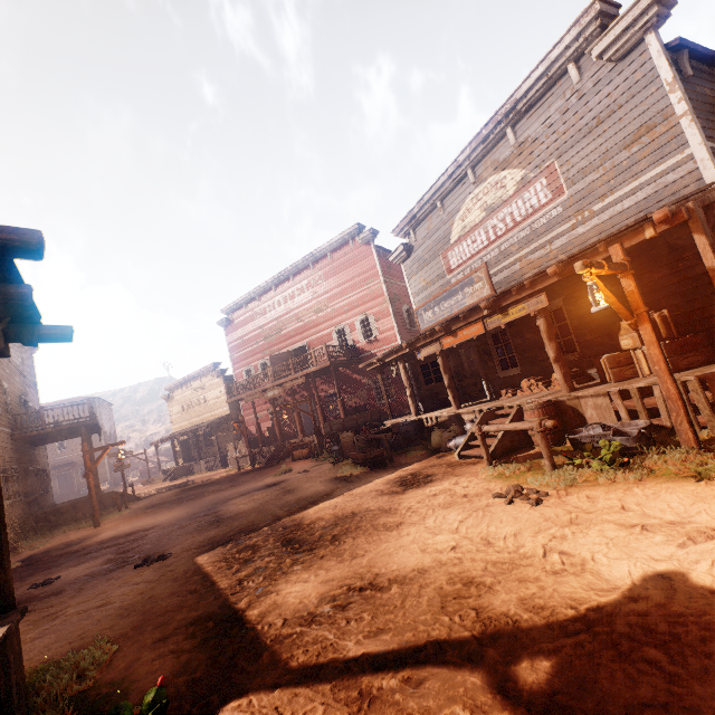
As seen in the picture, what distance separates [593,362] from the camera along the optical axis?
8.40 metres

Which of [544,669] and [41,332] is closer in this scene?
[544,669]

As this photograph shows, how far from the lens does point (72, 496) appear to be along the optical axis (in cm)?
3928

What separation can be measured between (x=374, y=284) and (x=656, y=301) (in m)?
15.5

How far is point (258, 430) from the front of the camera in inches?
967

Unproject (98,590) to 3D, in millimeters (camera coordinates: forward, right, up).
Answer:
(6348, -4592, -4136)

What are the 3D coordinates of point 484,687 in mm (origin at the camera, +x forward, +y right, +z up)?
(2311, 820, -2134)

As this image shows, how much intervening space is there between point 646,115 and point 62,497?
174ft

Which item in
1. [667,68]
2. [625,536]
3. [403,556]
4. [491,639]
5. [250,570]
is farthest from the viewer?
[667,68]

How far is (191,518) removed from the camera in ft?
35.5

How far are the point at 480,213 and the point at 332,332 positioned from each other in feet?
45.7

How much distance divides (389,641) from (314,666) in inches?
25.2

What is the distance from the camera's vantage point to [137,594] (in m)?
5.60

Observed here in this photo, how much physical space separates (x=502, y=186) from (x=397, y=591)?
435 inches

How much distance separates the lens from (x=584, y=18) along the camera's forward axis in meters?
7.81

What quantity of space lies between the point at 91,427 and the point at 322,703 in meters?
23.1

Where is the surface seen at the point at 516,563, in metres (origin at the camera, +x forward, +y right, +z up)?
(3.65, 1.63, -2.11)

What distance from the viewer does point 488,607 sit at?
3109mm

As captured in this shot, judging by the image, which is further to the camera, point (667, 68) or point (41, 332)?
point (667, 68)

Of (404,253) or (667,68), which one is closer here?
(667,68)

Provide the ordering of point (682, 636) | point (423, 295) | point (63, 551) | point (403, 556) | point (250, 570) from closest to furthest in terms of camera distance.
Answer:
point (682, 636) → point (403, 556) → point (250, 570) → point (63, 551) → point (423, 295)

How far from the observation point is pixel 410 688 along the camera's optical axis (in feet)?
8.05

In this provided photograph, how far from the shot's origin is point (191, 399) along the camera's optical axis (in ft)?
112
